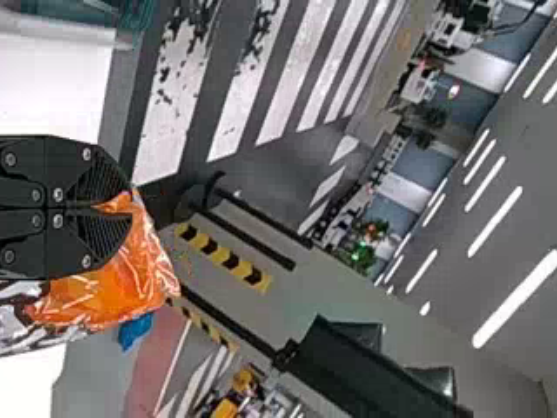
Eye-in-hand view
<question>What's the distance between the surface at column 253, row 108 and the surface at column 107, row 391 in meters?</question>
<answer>2.69 meters</answer>
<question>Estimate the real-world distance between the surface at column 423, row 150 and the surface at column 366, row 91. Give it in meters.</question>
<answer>8.07 meters</answer>
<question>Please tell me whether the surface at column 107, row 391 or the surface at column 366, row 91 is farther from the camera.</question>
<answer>the surface at column 366, row 91</answer>
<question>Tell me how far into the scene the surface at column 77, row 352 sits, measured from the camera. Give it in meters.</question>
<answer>2.39 meters</answer>
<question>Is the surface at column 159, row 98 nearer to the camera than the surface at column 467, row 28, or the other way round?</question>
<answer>the surface at column 159, row 98</answer>
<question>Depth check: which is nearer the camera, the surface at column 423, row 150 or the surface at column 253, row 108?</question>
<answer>the surface at column 253, row 108</answer>
